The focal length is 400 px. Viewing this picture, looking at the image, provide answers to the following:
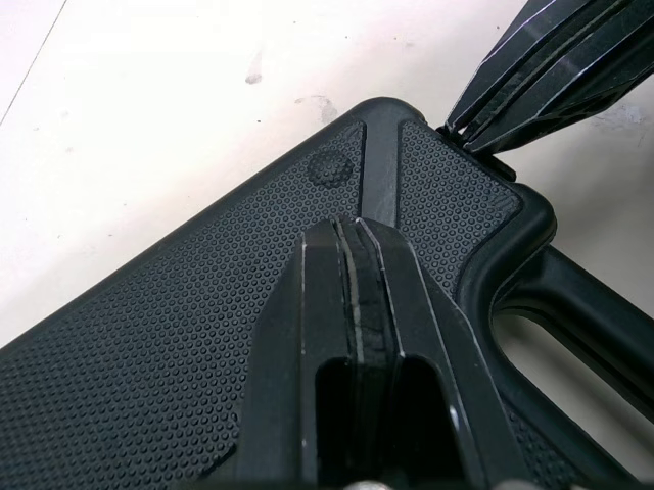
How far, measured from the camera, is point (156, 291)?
0.369 feet

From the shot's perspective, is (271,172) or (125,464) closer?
(125,464)

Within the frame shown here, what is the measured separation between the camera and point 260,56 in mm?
247

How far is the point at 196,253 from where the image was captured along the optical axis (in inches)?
4.57

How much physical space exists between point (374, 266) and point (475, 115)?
73mm

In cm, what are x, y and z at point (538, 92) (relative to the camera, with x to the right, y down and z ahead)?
(5.5, -3.9, 10.3)

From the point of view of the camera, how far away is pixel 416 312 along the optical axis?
0.201 ft

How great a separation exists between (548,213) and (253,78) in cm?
19.0

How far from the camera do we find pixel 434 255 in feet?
0.337

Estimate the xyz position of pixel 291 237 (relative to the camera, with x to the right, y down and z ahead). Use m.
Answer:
(-0.010, -0.002, 0.114)

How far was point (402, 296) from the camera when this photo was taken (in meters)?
0.063

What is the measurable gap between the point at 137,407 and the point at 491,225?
0.328ft

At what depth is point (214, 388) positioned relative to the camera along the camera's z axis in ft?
0.313

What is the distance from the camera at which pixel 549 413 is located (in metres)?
0.084

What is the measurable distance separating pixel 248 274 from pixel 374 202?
1.58 inches

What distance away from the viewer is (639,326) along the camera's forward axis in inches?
4.12

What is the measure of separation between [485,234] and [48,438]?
12.1 cm

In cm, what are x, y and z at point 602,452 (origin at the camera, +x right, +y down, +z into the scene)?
(5.7, 4.3, 8.1)
